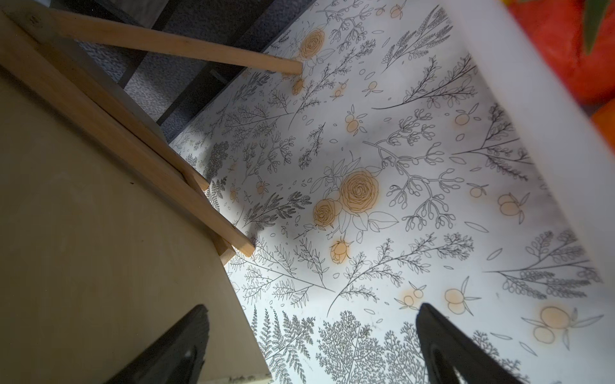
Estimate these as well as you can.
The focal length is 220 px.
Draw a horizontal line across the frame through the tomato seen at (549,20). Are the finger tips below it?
yes
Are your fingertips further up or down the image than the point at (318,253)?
down
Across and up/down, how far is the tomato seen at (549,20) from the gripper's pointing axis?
right 4.1 in, then up 4.3 in
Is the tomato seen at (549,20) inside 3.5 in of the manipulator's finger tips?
no
